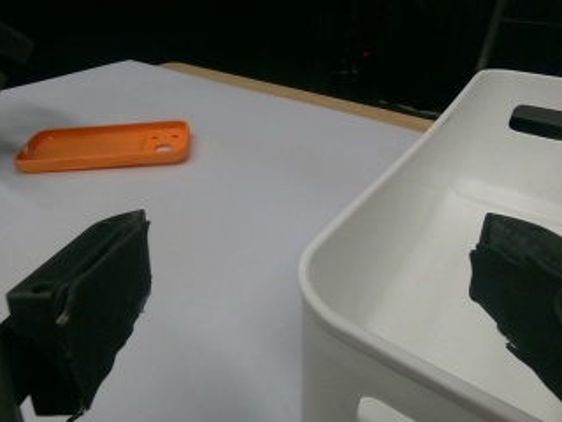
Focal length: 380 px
Input: How far from the camera would you say pixel (285, 240) is?
Output: Roughly 0.263 meters.
Input: Pick the nearer of pixel (48, 382) and pixel (352, 285).
Output: Pixel (48, 382).
Input: Estimate the true distance between pixel (294, 405) and pixel (555, 46).
Output: Roughly 1.831 meters.
Input: Is pixel (269, 224) out past 0.4 meters from the camera? Yes or no?
Output: No.
